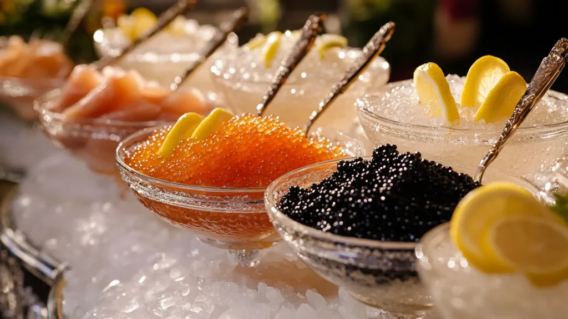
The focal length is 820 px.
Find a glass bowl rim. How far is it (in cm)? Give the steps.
Position in the image: (339, 237)
Endpoints: (266, 210), (534, 187)
Span in the image = sqrt((534 - 266)**2 + (210 - 187)**2) = 269 px
Real span ~ 16.2 cm
Distance from the camera = focal length * real span / span in the image = 820 * 16.2 / 269 = 49.4 cm
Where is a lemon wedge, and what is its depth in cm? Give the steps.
Position in the image: (485, 219)
Endpoints: (461, 250), (523, 189)
Span in the image = sqrt((523 - 461)**2 + (250 - 189)**2) = 87 px
Real span ~ 4.7 cm
Distance from the camera = focal length * real span / span in the image = 820 * 4.7 / 87 = 44.3 cm
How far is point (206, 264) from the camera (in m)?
0.720
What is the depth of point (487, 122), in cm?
63.1
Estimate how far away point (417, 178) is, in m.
0.526
